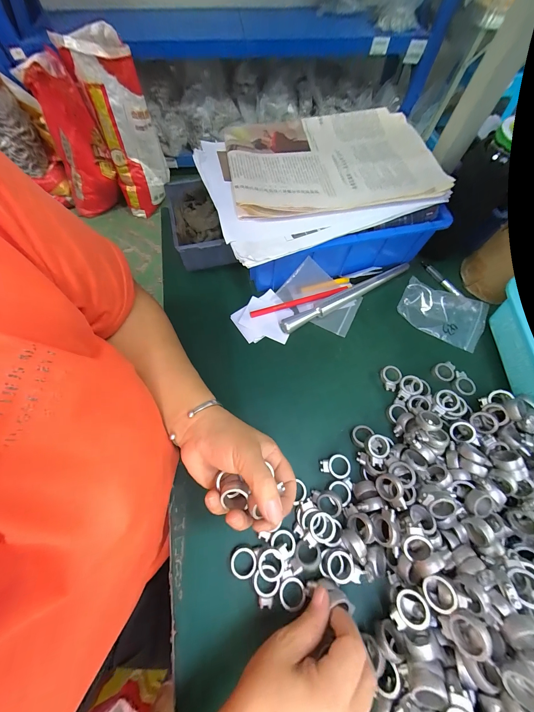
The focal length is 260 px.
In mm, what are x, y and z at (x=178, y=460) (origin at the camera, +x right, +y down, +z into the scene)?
(-101, 118, 290)

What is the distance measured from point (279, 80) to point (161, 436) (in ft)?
6.45

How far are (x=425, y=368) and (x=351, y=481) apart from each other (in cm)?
19.0

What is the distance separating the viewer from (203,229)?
38.1cm

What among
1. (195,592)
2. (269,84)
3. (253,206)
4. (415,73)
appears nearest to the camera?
(195,592)

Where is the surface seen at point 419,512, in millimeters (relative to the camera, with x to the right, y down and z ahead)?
(156, 160, 262)

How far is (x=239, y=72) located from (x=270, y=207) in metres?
1.92

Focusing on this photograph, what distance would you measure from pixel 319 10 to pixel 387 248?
158.7 centimetres

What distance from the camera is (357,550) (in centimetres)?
24.7

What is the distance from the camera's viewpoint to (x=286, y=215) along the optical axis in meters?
0.34

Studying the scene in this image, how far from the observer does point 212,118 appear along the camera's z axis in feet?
6.62

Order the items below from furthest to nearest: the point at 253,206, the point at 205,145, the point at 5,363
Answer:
the point at 205,145, the point at 253,206, the point at 5,363

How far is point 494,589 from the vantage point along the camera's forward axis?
214 millimetres

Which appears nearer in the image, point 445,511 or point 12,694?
point 12,694

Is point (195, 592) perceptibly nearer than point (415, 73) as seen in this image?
Yes

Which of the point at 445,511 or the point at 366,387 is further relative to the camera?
the point at 366,387

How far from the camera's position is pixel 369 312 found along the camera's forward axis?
39.2cm

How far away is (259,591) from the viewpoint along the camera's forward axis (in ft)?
0.81

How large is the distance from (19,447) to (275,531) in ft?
0.78

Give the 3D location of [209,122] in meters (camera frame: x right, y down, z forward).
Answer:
(-0.460, -1.880, 2.048)

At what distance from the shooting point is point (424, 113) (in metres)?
1.22

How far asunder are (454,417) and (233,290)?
0.35m

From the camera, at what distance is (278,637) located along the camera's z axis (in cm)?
20.5
